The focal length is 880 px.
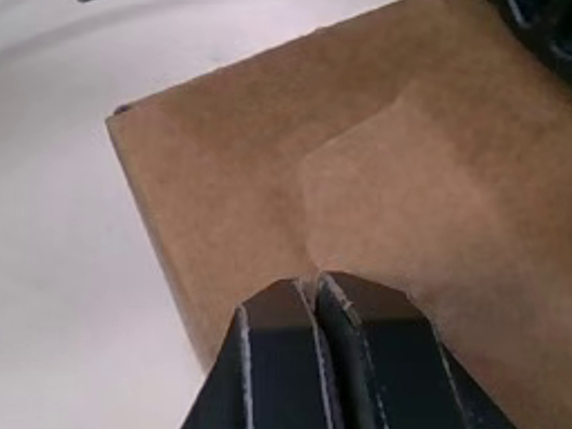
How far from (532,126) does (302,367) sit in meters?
0.06

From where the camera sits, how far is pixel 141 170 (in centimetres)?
12.3

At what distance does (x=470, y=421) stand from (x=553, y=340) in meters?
0.03

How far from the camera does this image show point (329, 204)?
0.12 m

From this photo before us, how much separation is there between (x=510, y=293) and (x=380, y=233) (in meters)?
0.02

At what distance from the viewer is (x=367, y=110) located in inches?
4.87

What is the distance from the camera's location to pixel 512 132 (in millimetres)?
117

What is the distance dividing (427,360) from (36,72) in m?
0.18

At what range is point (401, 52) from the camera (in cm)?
13.0

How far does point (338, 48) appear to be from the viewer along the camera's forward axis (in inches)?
5.23

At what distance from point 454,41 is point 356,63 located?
0.01 m

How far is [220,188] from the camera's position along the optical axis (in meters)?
0.12

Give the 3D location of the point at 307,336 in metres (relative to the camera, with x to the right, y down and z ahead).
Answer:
(0.002, 0.011, 0.079)

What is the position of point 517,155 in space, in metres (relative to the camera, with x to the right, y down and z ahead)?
(0.029, -0.008, 0.115)

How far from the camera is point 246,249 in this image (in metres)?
0.11

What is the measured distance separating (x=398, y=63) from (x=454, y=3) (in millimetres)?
14

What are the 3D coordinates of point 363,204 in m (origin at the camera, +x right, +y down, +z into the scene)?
(0.009, -0.001, 0.114)

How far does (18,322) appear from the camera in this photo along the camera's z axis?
0.18 meters
